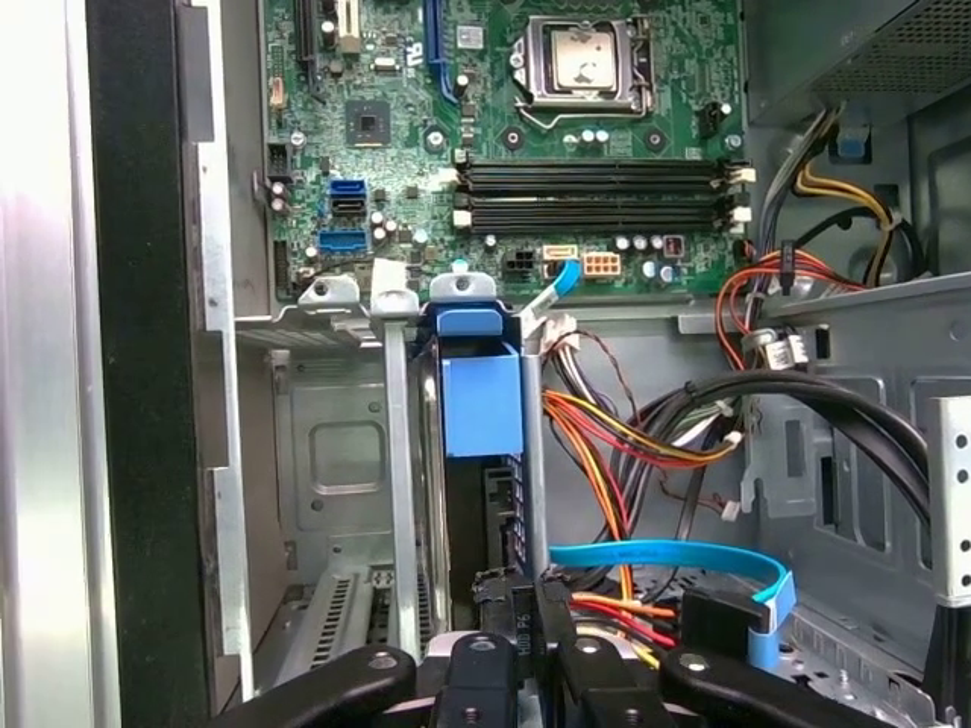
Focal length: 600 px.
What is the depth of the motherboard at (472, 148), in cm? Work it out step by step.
Real size ≈ 24.6 cm
Endpoints: (267, 150), (742, 146)
Size in pixels = √((742 − 267)² + (150 − 146)²) = 475 px
Depth = focal length × real size ÷ size in pixels = 600 × 24.6 ÷ 475 = 31.1 cm
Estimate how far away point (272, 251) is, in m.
0.292
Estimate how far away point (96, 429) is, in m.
0.131
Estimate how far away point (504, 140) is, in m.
0.305
